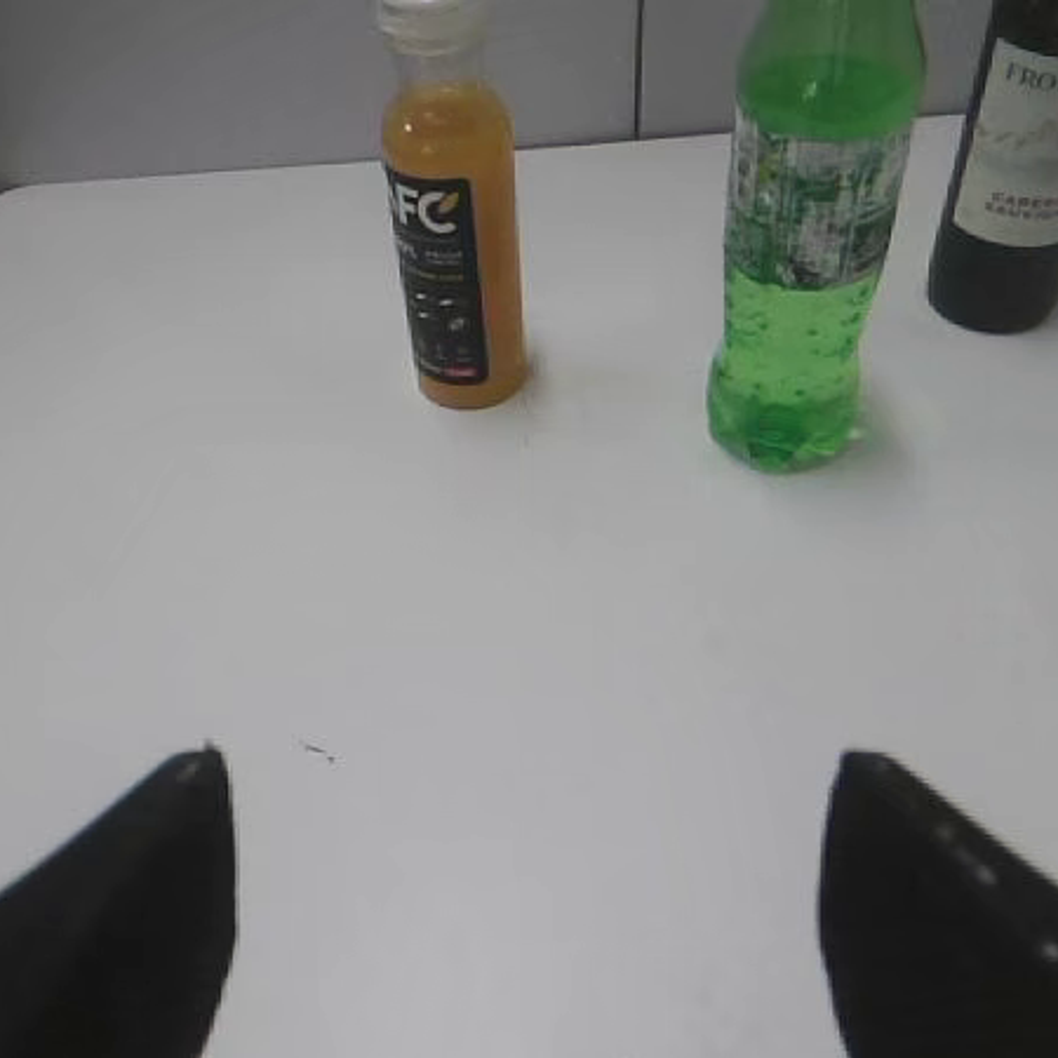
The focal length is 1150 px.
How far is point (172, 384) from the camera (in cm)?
54.6
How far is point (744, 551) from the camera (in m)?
0.454
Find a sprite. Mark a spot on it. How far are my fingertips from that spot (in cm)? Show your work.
Where the fingertips would meet: at (524, 843), depth ~ 12.0 cm
Sprite: at (807, 236), depth ~ 39.8 cm
Ahead = object depth - fingertip depth = 39.8 - 12.0 = 27.8 cm
Right of the fingertips ~ 10.2 cm
Down from the fingertips ~ -13.4 cm
Distance = sqrt(ahead**2 + right**2 + down**2) = sqrt(27.8**2 + 10.2**2 + (-13.4)**2) = 32.5 cm
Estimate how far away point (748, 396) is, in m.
0.463
